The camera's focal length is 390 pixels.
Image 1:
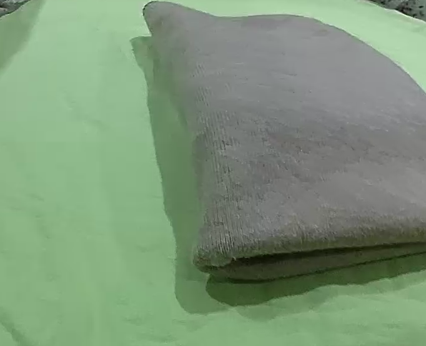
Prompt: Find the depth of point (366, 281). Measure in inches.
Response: ~7.7 in

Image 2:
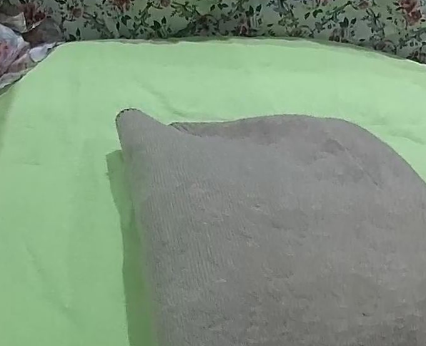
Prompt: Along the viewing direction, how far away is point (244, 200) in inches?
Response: ~8.8 in

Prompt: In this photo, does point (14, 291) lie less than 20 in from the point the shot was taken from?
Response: yes

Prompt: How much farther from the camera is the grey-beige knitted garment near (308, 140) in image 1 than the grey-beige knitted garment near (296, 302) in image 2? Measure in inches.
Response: 1.2 in

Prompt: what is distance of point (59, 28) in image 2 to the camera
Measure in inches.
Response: ~21.1 in

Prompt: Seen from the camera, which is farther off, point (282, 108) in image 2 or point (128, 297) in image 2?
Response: point (282, 108) in image 2

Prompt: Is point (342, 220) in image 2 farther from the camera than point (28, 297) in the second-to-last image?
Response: yes

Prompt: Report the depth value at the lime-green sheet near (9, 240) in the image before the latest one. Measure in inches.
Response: ~7.7 in

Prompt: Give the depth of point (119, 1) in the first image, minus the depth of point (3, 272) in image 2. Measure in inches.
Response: 8.6 in

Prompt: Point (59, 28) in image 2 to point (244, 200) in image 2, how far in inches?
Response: ~18.3 in

